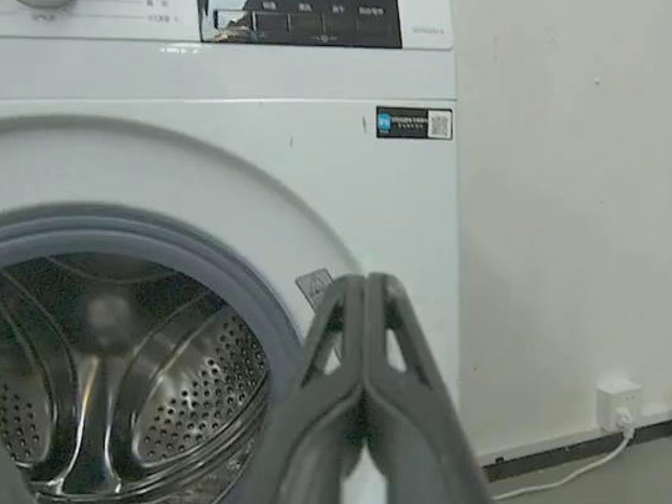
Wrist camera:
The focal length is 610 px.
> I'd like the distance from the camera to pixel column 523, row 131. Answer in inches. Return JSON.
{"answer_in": 43.8}
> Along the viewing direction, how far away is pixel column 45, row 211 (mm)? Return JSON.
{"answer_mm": 420}
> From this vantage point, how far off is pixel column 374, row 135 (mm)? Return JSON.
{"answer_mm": 473}
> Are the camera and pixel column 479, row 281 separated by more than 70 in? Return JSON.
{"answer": false}
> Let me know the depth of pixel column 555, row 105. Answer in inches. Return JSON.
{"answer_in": 43.9}
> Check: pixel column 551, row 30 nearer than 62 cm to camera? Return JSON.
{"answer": false}
